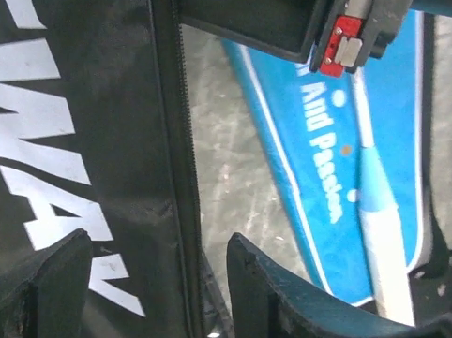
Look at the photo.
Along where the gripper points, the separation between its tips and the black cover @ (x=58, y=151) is 7cm.
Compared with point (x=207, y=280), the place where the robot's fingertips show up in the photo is higher.
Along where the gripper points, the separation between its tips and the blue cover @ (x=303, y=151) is 12cm.
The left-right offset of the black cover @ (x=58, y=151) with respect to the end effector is 6cm left.
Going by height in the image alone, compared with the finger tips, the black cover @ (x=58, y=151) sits higher.
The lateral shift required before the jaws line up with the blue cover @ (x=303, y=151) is 9cm right.
